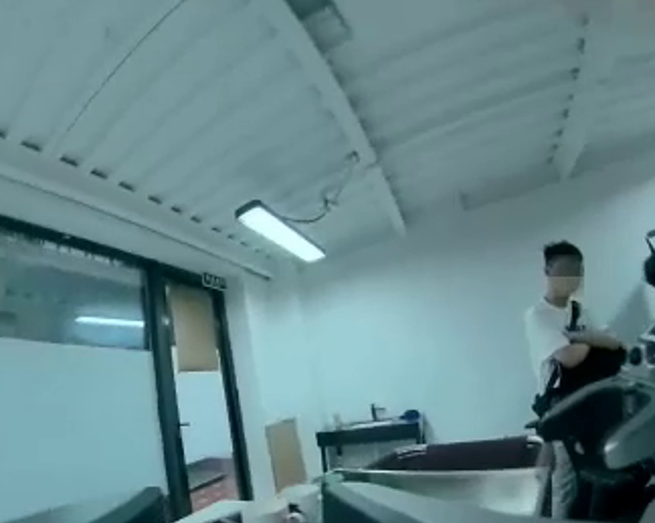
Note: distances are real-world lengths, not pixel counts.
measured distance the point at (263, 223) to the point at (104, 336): 58 inches
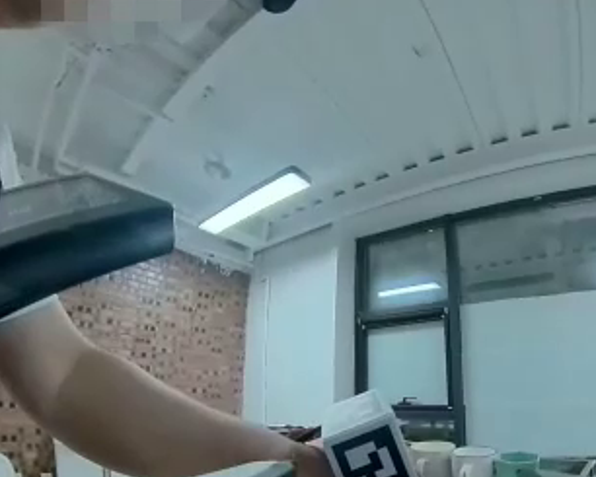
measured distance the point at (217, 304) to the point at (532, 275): 121 inches
